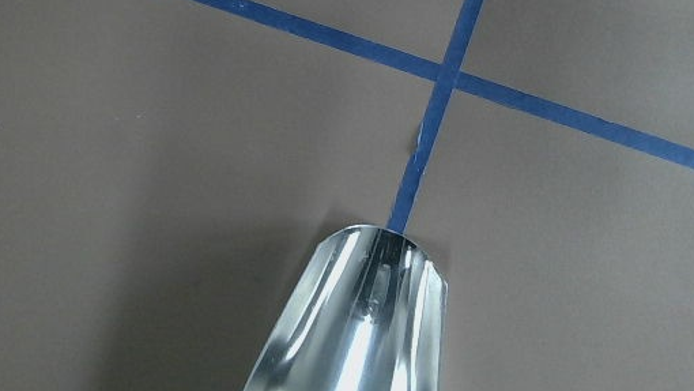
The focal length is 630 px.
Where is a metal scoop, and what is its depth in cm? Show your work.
Position in the image: (346, 368)
Opposite edges: (272, 333), (438, 347)
Size in pixels = √((438 − 272)² + (347 − 333)²) = 167 px
Actual size ≈ 8.7 cm
Distance = focal length × actual size ÷ size in pixels = 630 × 8.7 ÷ 167 = 32.8 cm
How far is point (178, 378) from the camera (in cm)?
34.2
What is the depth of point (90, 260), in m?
0.342
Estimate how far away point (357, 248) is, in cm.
33.0
